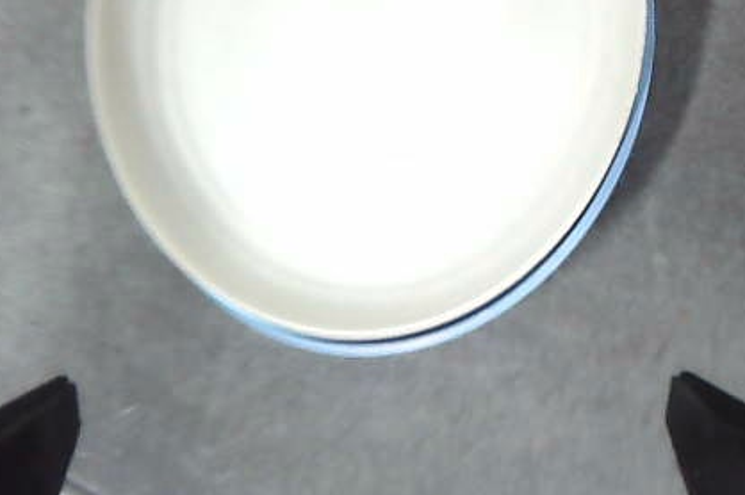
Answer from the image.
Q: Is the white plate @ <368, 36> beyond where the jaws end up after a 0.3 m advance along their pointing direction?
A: Nope
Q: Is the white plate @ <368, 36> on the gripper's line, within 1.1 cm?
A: Nope
